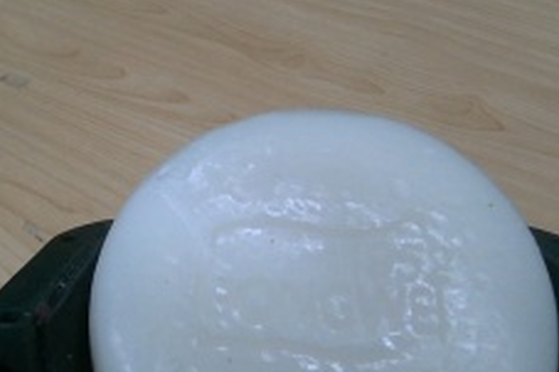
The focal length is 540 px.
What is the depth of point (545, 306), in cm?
7.3
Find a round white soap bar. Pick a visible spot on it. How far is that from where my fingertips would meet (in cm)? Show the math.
Where the fingertips would meet: at (302, 267), depth ≈ 11.2 cm
Round white soap bar: at (323, 328), depth ≈ 6.9 cm
Forward = object depth − fingertip depth = 6.9 − 11.2 = -4.3 cm
Right of the fingertips ≈ -0.1 cm
Down from the fingertips ≈ 0.5 cm
Distance = √(forward² + right² + down²) = √((-4.3)² + (-0.1)² + 0.5²) = 4.3 cm
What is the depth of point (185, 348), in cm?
6.9
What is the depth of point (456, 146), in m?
0.276
